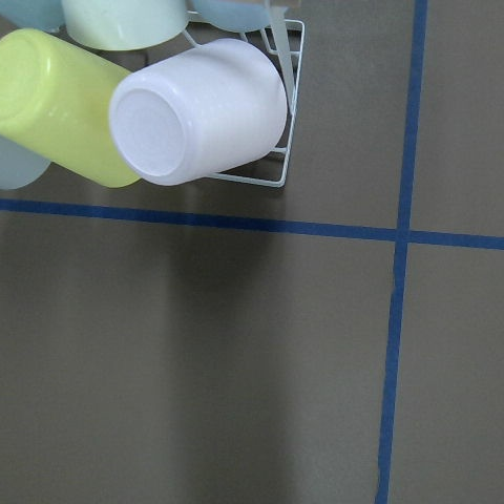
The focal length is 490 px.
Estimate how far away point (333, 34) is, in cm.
39.3
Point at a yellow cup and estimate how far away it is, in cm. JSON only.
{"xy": [46, 89], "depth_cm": 23.7}
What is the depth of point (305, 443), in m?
0.380
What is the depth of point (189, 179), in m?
0.248
